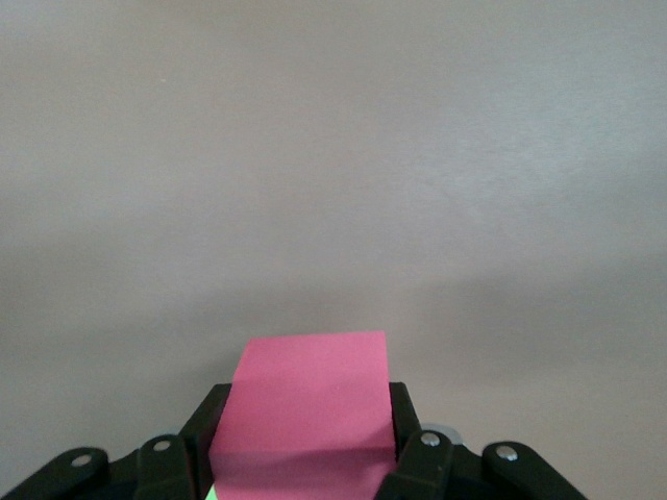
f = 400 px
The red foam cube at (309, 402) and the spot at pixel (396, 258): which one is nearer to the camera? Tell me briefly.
It looks like the red foam cube at (309, 402) is nearer.
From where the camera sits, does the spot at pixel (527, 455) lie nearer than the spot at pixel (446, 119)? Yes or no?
yes
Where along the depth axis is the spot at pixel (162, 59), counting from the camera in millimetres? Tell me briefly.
I'd estimate 322 mm.
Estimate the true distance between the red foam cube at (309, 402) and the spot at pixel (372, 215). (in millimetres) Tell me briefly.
~198 mm
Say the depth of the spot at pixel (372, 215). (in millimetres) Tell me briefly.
About 309 mm.
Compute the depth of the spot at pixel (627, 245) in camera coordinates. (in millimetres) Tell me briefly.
That's 291 mm.
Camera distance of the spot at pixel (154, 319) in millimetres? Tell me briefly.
It's roughly 332 mm from the lens.
